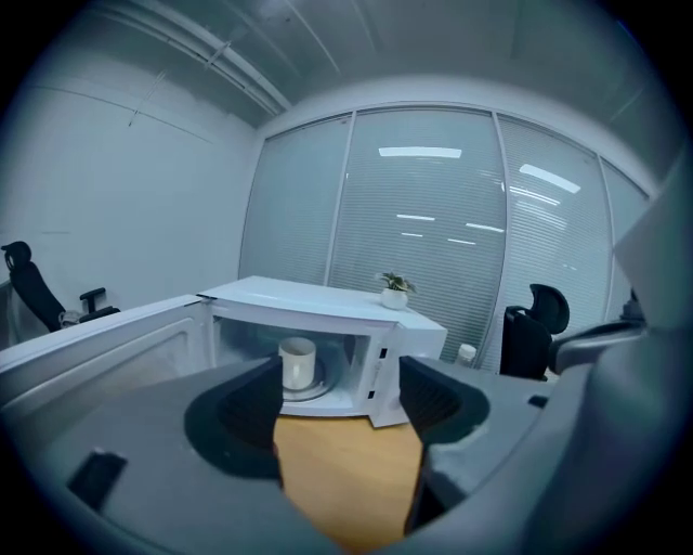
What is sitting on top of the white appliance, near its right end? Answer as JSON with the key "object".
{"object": "small potted plant"}
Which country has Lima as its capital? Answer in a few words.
Peru, in South America
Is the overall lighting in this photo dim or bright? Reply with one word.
Dim
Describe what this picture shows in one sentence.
A gripper's dark-tipped jaws face an open white microwave with a white mug inside, in an office-like room with black chairs and glass partitions.
How far into the scene is the cup at (298, 363), counting from the camera? I need it in centimeters.
29.7
